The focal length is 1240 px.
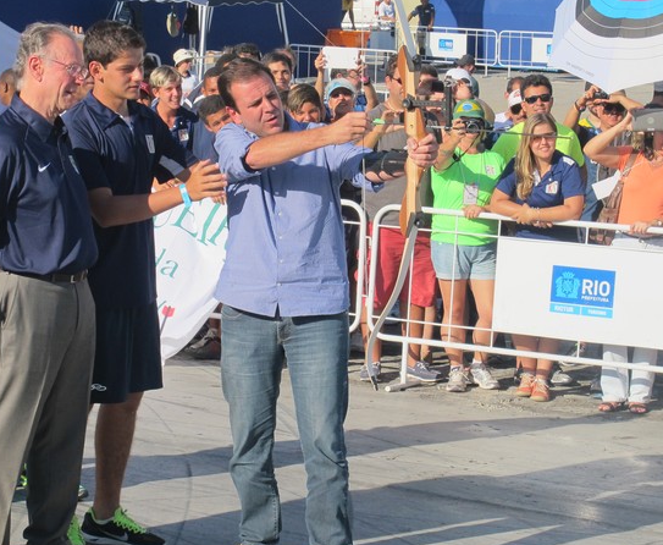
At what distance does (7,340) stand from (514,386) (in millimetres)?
4894

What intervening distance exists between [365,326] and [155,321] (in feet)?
12.1

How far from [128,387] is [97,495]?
0.51m

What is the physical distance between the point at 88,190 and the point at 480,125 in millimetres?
3533

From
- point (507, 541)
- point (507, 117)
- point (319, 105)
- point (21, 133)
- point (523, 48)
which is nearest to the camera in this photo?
point (21, 133)

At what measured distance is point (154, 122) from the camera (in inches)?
211

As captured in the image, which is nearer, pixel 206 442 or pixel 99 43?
pixel 99 43

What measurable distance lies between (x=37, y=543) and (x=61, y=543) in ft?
0.31

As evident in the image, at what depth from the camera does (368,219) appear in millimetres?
9238

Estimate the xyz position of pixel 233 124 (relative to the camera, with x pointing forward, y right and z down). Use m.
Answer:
(5.00, -0.40, -0.60)

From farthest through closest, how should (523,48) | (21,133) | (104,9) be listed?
(523,48) → (104,9) → (21,133)

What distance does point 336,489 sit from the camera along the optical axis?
4767 millimetres

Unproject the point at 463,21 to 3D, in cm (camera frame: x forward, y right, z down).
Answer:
(3231, 345, -656)

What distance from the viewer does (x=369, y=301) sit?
8729 mm

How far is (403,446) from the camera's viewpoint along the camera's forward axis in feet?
23.7

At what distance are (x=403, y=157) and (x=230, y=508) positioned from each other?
213cm

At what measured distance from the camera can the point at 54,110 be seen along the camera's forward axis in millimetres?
4768

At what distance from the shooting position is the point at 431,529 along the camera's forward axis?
576cm

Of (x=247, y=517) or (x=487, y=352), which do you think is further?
(x=487, y=352)

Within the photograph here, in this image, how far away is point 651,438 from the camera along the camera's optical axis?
24.8 feet

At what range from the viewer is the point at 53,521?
4.91 m

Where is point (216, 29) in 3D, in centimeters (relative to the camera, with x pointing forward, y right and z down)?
(2442, -227, -479)

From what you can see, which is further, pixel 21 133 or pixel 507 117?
pixel 507 117
